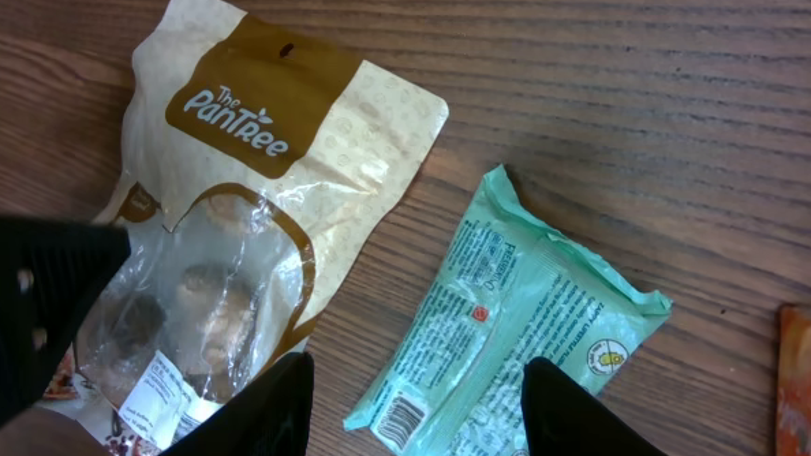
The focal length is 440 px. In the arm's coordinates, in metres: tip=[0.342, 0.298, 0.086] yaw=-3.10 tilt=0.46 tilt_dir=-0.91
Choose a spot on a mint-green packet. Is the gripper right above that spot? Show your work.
Mint-green packet: pixel (529, 299)
Where the gripper would land: (473, 302)
Gap right in the image: about 0.020 m
Gap up in the image: about 0.003 m
Image right, in the arm's axes = (cos(yaw), sin(yaw)) = (cos(-3.10), sin(-3.10)) = (-0.999, -0.042)
Image up, in the arm's axes = (-sin(yaw), cos(yaw)) = (0.042, -0.999)
Move = gap right * image right + gap up * image up = 0.020 * (-0.999, -0.042) + 0.003 * (0.042, -0.999) = (-0.020, -0.004) m
New position = tip + move = (0.342, 0.298) + (-0.020, -0.004) = (0.322, 0.294) m
Distance to move = sqrt((-0.020)^2 + (-0.004)^2) = 0.02040 m
Lined up (within 0.02 m)? 0.02040 >= 0.02, so no
